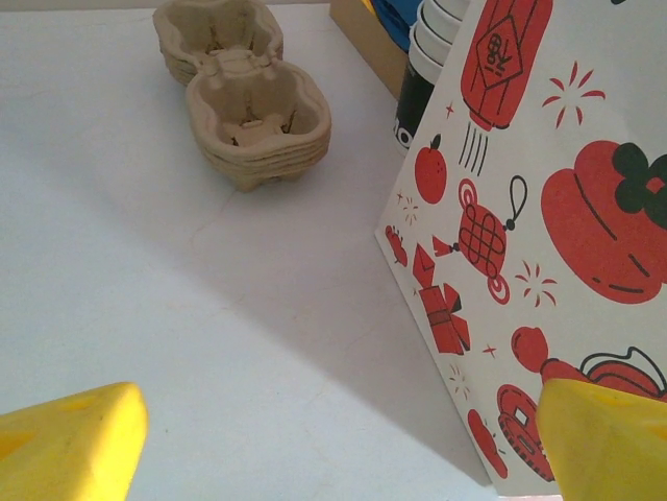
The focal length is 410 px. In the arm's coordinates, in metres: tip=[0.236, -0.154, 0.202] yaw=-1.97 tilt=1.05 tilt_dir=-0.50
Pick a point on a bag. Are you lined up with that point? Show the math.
Bag: pixel (522, 232)
Going straight down, the gripper lands at: (291, 478)
Gap right in the image ≈ 0.092 m
Gap up in the image ≈ 0.088 m
Image right, in the arm's axes = (cos(yaw), sin(yaw)) = (cos(-1.97), sin(-1.97)) = (-0.389, -0.921)
Image up, in the arm's axes = (-sin(yaw), cos(yaw)) = (0.921, -0.389)
Move = gap right × image right + gap up × image up = 0.092 × (-0.389, -0.921) + 0.088 × (0.921, -0.389) = (0.045, -0.119) m
Target = tip + move = (0.236, -0.154) + (0.045, -0.119) = (0.281, -0.273) m
Distance to move = √(0.045² + (-0.119)²) = 0.127 m
Lined up (within 0.02 m)? 0.127 ≥ 0.02, so no
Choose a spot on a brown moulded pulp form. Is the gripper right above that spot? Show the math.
Brown moulded pulp form: pixel (195, 28)
Going straight down, the gripper lands at: (291, 478)
Gap right in the image ≈ -0.116 m
Gap up in the image ≈ 0.370 m
Image right, in the arm's axes = (cos(yaw), sin(yaw)) = (cos(-1.97), sin(-1.97)) = (-0.389, -0.921)
Image up, in the arm's axes = (-sin(yaw), cos(yaw)) = (0.921, -0.389)
Move = gap right × image right + gap up × image up = -0.116 × (-0.389, -0.921) + 0.370 × (0.921, -0.389) = (0.386, -0.037) m
Target = tip + move = (0.236, -0.154) + (0.386, -0.037) = (0.622, -0.191) m
Distance to move = √(0.386² + (-0.037)²) = 0.388 m
Lined up (within 0.02 m)? 0.388 ≥ 0.02, so no
